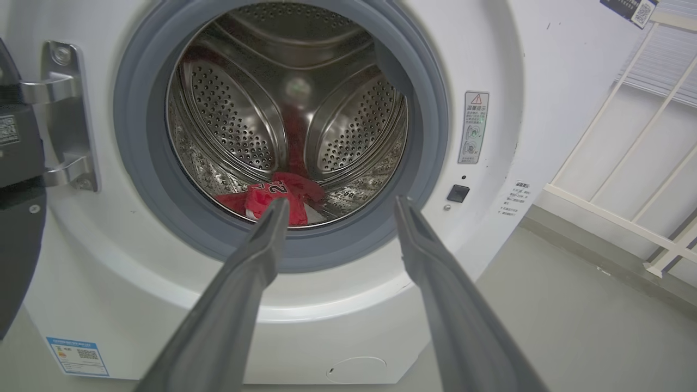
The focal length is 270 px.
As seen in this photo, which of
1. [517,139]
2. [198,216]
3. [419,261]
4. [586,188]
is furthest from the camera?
[586,188]

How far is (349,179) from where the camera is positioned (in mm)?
719

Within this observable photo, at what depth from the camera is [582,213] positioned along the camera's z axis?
1.621 meters

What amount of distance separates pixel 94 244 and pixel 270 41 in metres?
0.468

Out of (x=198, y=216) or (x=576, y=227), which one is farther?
(x=576, y=227)

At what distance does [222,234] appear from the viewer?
34.7 centimetres

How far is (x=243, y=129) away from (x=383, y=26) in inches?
20.04

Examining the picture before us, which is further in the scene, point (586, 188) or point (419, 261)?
point (586, 188)

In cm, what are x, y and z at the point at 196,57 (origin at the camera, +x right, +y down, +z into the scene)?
(-32.2, -28.4, 56.8)

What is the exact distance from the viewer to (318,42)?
0.567 m

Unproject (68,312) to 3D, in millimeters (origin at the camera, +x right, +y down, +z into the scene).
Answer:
(-370, 163, 339)

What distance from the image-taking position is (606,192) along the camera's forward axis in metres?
1.590

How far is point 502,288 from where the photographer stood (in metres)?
0.962

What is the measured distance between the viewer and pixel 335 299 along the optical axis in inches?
16.14

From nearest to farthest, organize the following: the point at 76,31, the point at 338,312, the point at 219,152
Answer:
the point at 76,31, the point at 338,312, the point at 219,152

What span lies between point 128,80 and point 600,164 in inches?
83.63

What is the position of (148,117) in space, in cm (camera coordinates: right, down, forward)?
(-19.0, -6.9, 25.3)

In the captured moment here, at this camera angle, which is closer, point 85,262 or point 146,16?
point 146,16

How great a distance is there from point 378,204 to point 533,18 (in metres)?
0.261

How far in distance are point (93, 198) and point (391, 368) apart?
21.71 inches

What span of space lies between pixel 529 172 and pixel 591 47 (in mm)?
137

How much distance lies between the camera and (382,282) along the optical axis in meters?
0.403

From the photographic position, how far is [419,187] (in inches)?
12.74
